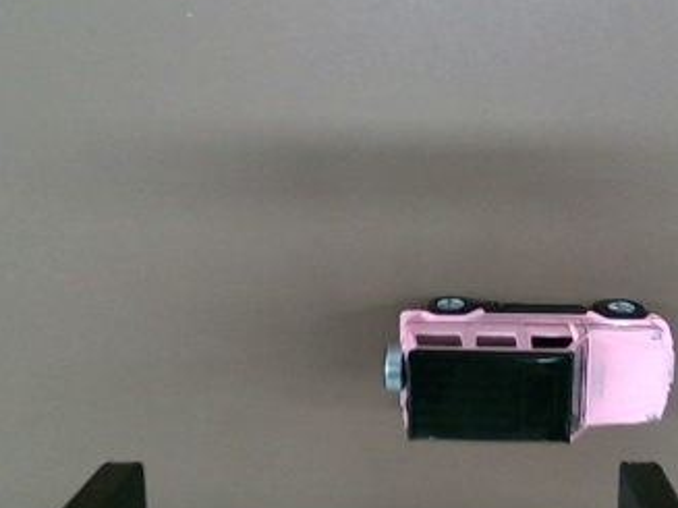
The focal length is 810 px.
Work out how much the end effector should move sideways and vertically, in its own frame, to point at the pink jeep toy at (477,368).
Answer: 2.8 cm to the right / 3.4 cm down
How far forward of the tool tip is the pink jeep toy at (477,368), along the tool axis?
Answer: 17.0 cm
